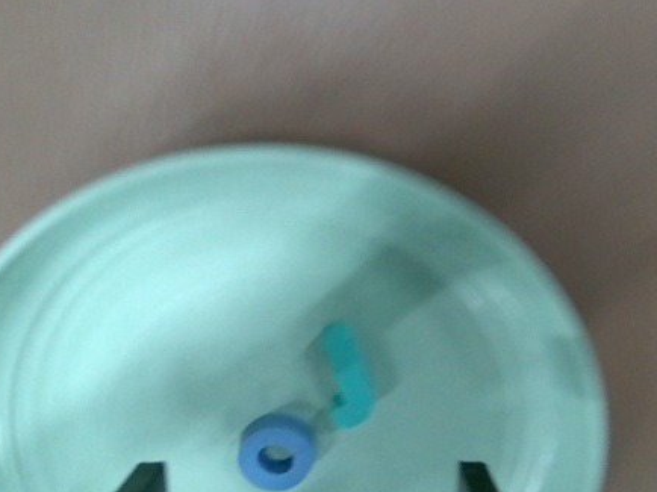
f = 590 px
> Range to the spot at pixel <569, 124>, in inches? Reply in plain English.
Seen from the camera, the spot at pixel <569, 124> lies at a depth of 6.8 in.
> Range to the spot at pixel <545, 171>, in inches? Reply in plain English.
Seen from the camera, the spot at pixel <545, 171> lies at a depth of 7.0 in.
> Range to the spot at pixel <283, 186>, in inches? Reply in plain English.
Seen from the camera, the spot at pixel <283, 186> lies at a depth of 6.2 in.
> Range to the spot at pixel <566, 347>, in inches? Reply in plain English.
Seen from the camera, the spot at pixel <566, 347> lies at a depth of 6.5 in.
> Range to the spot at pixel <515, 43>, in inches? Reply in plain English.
Seen from the camera, the spot at pixel <515, 43> lies at a depth of 6.6 in.
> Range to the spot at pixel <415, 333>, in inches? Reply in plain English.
Seen from the camera, the spot at pixel <415, 333> lies at a depth of 7.2 in.
